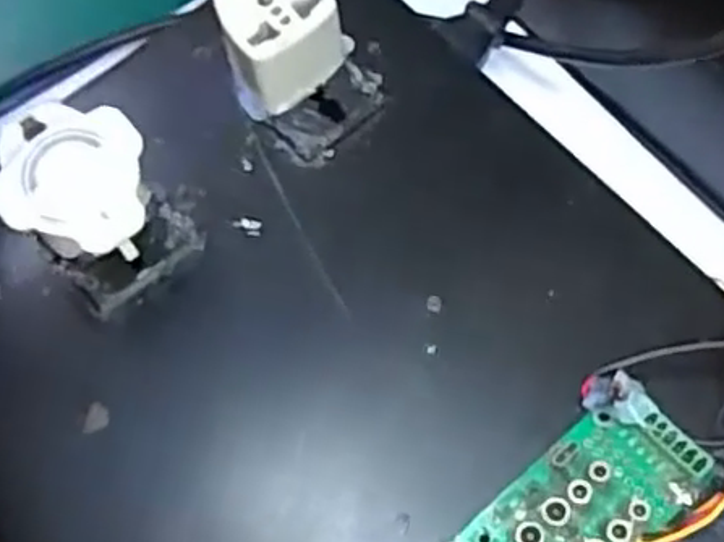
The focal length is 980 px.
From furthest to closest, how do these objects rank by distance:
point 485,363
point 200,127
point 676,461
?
point 200,127
point 485,363
point 676,461

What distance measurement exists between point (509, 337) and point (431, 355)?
2.6cm

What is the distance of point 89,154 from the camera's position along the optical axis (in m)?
0.31

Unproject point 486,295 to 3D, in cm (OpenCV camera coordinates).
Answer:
(4.2, 0.8, 32.9)

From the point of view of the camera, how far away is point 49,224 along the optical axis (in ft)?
0.99

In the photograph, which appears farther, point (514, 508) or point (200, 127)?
point (200, 127)

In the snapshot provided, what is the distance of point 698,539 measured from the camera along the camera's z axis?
0.29 m

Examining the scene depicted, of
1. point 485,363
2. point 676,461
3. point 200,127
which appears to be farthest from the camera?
point 200,127

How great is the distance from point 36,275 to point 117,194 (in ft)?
0.18

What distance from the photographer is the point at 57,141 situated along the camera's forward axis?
1.031 ft

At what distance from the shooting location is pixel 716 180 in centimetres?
38.5

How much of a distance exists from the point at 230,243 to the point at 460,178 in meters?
0.08

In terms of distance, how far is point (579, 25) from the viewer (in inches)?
15.47

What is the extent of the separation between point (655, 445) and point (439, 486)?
6.6 cm

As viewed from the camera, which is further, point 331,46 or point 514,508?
point 331,46

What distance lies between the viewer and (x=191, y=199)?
1.139ft

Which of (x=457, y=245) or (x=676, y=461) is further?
(x=457, y=245)

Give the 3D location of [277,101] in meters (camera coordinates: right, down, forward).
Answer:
(-0.029, -0.060, 0.354)

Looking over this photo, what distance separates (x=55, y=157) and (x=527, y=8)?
0.681ft

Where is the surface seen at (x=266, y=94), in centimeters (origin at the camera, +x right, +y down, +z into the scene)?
(-3.3, -6.1, 34.9)

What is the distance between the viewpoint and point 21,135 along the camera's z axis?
32.3cm

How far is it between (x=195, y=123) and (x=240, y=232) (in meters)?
0.05

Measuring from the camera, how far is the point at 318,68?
349mm
